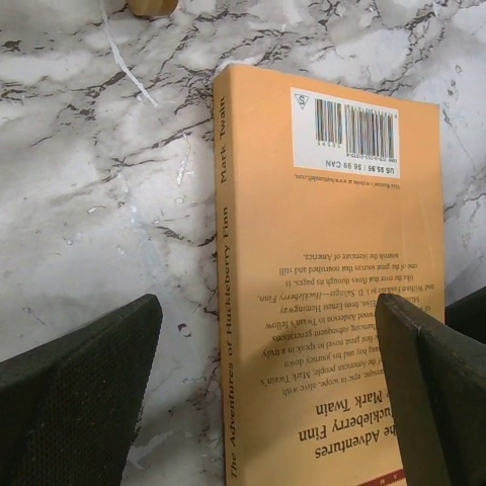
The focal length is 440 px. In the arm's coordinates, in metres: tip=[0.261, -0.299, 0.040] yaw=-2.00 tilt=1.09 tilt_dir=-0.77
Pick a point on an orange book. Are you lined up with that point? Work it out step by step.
Orange book: at (330, 184)
Going straight down, the gripper lands at: (252, 302)
Gap right in the image: about 0.033 m
Gap up in the image: about 0.048 m
Image right, in the arm's axes = (cos(yaw), sin(yaw)) = (cos(-2.00), sin(-2.00)) = (-0.416, -0.909)
Image up, in the arm's axes = (-sin(yaw), cos(yaw)) = (0.909, -0.416)
Move = gap right * image right + gap up * image up = 0.033 * (-0.416, -0.909) + 0.048 * (0.909, -0.416) = (0.030, -0.050) m
Goal = tip + move = (0.261, -0.299) + (0.030, -0.050) = (0.291, -0.349) m
Length of the move = sqrt(0.030^2 + (-0.050)^2) = 0.058 m
Lined up (within 0.02 m)? 0.058 >= 0.02, so no
